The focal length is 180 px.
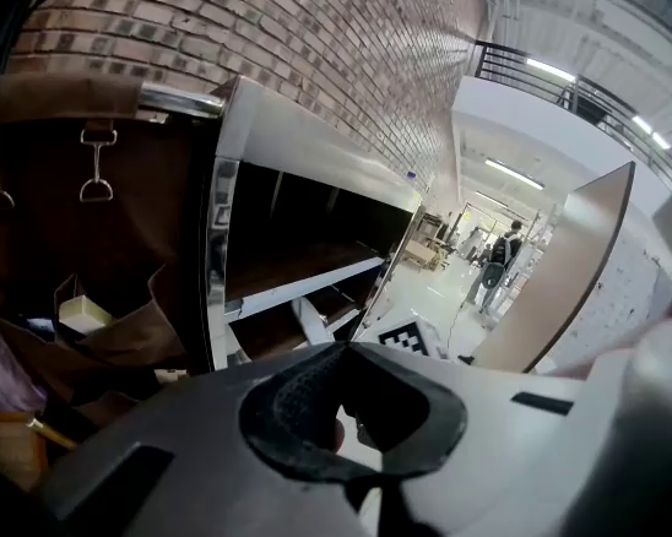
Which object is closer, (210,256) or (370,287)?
(210,256)

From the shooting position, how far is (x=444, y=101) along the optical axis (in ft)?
4.749

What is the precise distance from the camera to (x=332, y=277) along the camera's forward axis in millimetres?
534

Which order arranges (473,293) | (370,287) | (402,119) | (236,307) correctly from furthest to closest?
(473,293), (402,119), (370,287), (236,307)

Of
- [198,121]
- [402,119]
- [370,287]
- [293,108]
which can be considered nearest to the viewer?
[198,121]

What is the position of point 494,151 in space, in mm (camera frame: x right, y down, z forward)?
(2738, -1999, 2211)

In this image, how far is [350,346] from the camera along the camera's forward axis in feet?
0.326

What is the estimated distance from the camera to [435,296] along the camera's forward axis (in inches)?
109.29

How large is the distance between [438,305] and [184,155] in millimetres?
2980

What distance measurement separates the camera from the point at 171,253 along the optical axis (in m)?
0.166

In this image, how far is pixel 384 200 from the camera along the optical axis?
43.5cm

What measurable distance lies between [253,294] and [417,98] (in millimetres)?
1844

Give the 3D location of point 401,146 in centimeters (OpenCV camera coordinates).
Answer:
(55.8, -104.5, 134.2)

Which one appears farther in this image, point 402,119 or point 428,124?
point 428,124

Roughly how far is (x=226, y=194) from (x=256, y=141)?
0.199 feet

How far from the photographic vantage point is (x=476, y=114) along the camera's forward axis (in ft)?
5.027

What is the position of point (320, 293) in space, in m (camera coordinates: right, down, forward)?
(-0.079, 0.130, 0.945)

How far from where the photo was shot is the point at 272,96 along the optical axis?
133mm

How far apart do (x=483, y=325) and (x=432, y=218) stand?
2.197 metres

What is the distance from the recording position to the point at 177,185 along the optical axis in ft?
0.451

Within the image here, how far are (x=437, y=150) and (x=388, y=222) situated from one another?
7.280 ft

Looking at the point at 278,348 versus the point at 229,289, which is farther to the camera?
the point at 278,348

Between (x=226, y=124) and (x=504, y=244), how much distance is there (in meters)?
3.619
